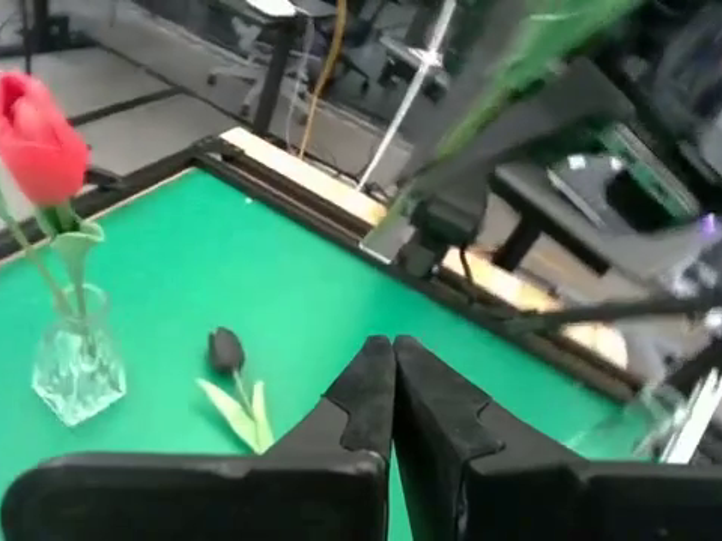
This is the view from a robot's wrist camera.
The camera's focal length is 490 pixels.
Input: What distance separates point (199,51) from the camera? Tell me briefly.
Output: Depth: 3.229 m.
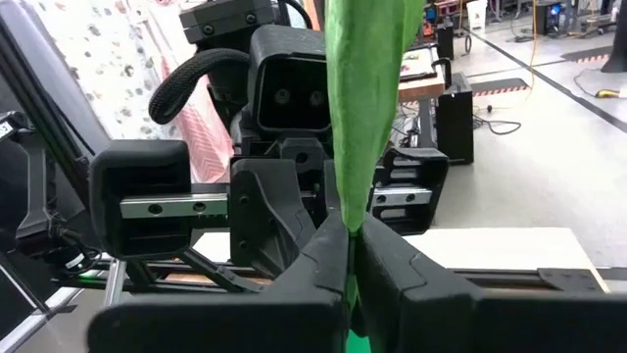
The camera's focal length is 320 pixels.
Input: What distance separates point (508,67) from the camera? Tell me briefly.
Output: Depth: 4.164 m.
